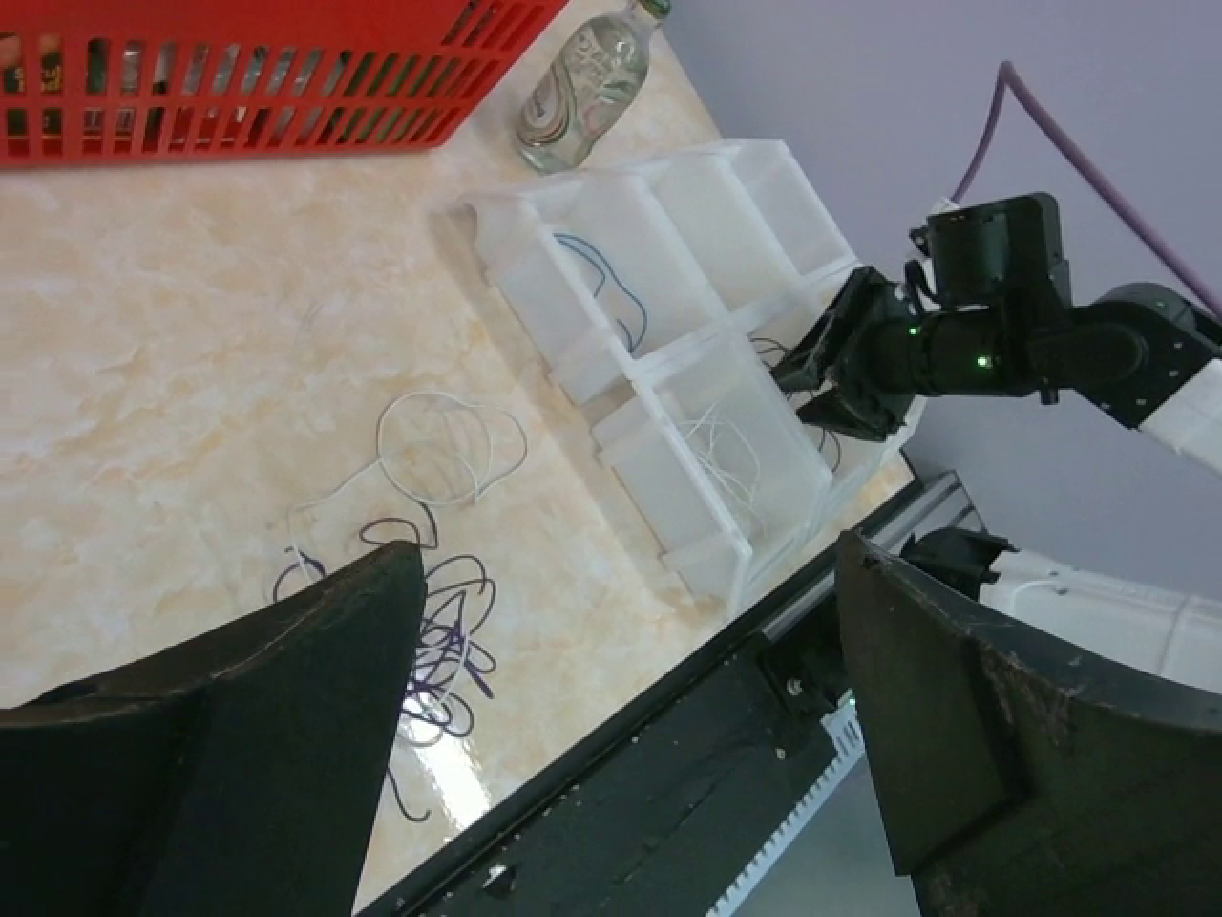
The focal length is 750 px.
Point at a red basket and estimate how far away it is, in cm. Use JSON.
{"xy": [146, 81], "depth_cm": 37.0}
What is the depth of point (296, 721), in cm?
9.4
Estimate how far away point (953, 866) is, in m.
0.093
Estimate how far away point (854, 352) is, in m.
0.530
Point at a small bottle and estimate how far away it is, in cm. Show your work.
Position in the image: (592, 85)
Endpoints: (560, 55), (629, 103)
Apparent span = sqrt((629 - 560)**2 + (103 - 55)**2) = 84 px
Actual span ~ 6.2 cm
Distance from the camera = focal length * actual span / apparent span = 750 * 6.2 / 84 = 55.4 cm
